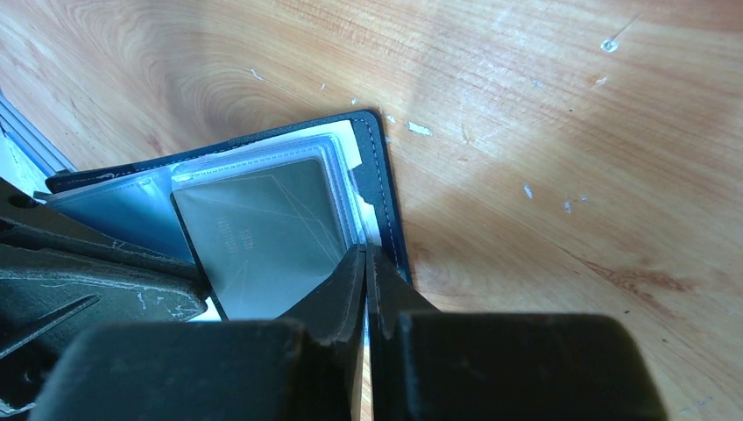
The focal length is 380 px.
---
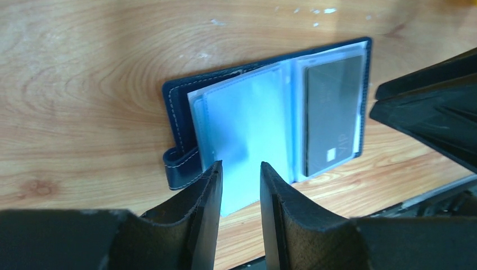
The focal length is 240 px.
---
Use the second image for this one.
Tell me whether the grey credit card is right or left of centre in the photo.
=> right
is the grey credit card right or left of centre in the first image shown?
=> left
